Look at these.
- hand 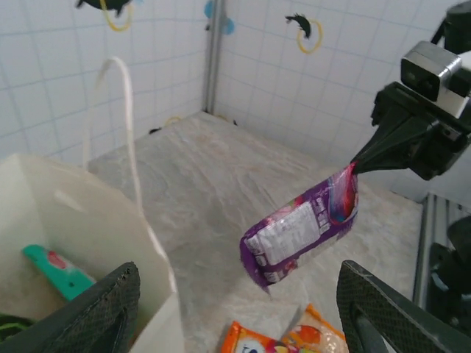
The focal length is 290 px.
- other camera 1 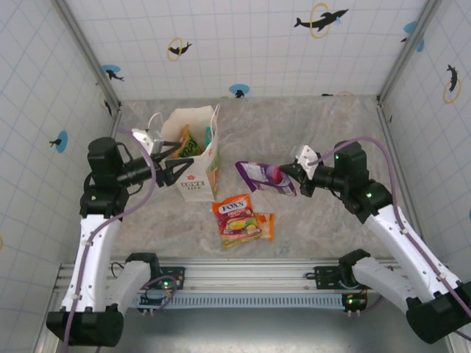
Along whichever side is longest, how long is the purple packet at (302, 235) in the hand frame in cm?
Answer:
approx. 14.7 centimetres
